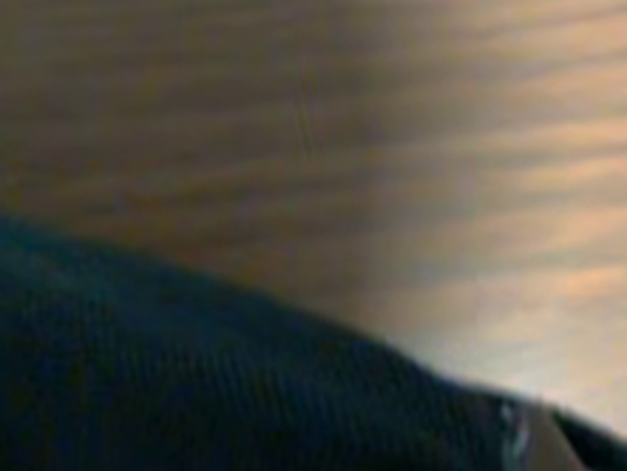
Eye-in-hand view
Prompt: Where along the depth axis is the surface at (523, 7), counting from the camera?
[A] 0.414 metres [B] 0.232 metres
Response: B

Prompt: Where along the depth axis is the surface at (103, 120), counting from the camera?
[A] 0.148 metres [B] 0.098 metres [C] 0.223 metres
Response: C

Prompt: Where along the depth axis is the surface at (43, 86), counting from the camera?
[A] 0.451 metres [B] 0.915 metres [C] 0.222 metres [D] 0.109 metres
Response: C

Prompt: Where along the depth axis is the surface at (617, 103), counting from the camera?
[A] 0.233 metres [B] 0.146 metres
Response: A

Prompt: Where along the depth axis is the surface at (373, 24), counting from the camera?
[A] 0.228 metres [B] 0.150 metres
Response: A

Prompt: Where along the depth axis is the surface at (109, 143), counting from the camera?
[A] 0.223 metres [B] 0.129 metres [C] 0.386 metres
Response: A

